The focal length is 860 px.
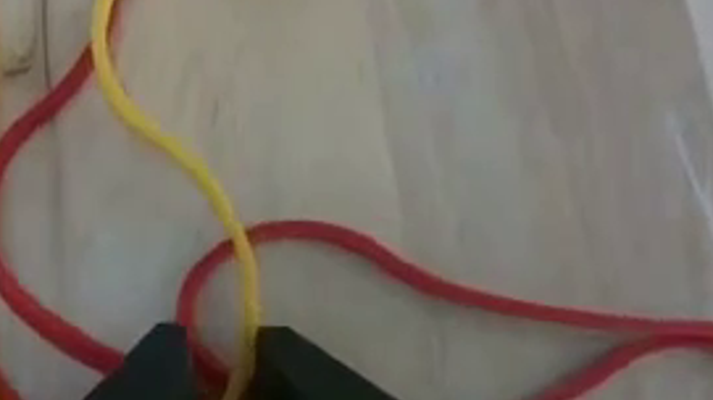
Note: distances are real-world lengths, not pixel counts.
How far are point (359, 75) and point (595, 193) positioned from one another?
0.04 meters

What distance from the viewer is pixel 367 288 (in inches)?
4.53

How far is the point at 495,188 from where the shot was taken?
0.396 ft

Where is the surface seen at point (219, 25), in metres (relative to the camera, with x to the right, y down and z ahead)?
(-0.019, -0.024, 0.119)

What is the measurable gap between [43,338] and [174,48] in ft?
0.14

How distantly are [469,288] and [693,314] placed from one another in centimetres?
2.9

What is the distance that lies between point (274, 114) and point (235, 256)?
20 millimetres

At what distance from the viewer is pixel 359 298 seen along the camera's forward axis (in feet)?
0.38

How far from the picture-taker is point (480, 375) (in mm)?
115

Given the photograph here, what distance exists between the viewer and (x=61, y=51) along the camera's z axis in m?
0.12

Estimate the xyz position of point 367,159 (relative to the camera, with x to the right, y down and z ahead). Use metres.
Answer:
(0.001, -0.005, 0.119)

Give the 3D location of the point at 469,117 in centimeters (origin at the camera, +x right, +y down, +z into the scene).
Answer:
(1.4, -1.1, 12.2)

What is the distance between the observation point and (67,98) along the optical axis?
0.11 metres

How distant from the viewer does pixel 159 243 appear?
0.367 ft

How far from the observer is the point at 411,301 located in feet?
0.38

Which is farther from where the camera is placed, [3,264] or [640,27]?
[640,27]

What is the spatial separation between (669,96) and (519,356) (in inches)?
1.61

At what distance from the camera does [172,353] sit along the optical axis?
0.09m

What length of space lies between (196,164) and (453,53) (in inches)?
1.51
